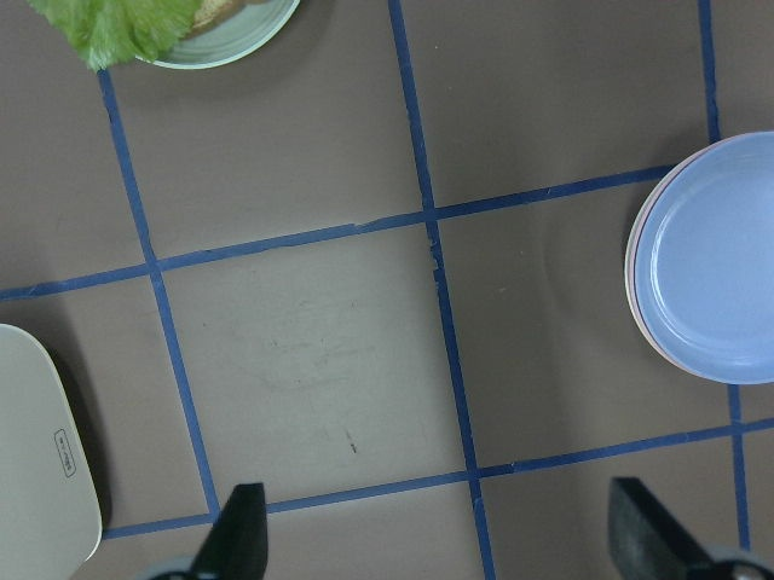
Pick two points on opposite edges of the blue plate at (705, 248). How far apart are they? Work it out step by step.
Real size ~ 18.1 cm
Opposite edges: (703, 154), (703, 376)
Apparent size = 376 - 154 = 222 px
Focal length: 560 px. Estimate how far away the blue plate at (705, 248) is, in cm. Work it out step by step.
Distance = focal length * real size / apparent size = 560 * 18.1 / 222 = 45.7 cm
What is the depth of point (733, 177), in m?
0.454
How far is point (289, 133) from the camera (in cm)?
46.6
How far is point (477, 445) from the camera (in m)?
0.511
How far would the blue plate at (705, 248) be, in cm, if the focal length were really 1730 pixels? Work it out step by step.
Distance = focal length * real size / apparent size = 1730 * 18.1 / 222 = 141.0 cm
